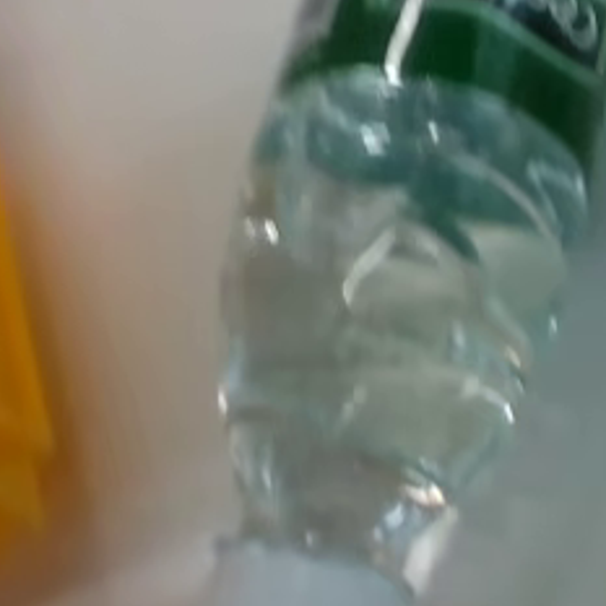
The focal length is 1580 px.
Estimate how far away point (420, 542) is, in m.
0.258
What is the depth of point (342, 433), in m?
0.247
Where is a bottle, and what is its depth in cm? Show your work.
Pixel: (417, 185)
Edges: (253, 160), (565, 252)
Apparent size = √((565 - 253)² + (252 - 160)²) = 325 px
Real size ≈ 5.5 cm
Depth = focal length × real size / apparent size = 1580 × 5.5 / 325 = 26.7 cm
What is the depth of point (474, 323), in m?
0.255
